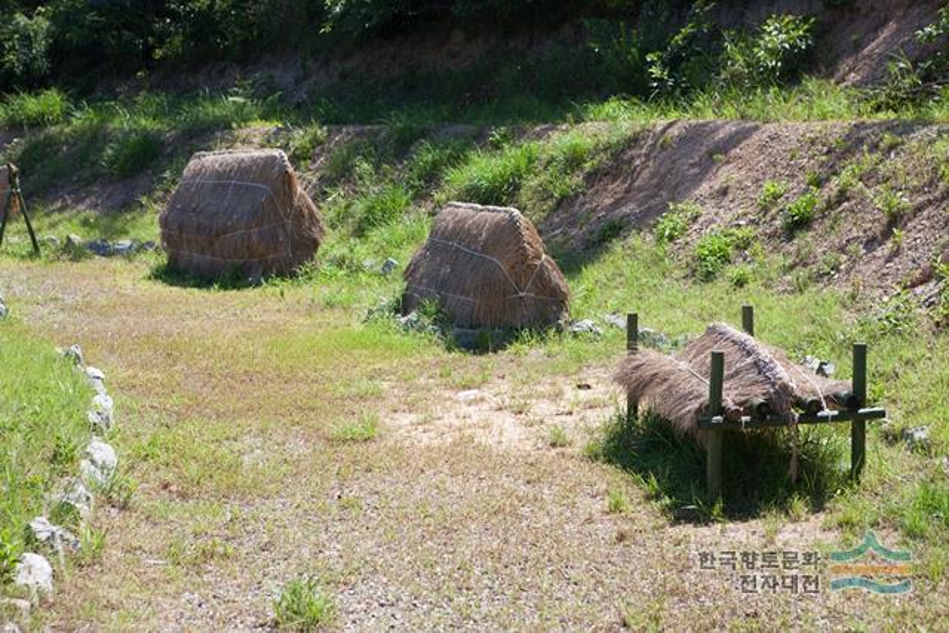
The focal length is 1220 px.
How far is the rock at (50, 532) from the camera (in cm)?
544.1
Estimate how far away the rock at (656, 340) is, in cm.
977.0
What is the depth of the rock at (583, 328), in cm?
1051.6
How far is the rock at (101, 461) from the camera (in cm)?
656.6
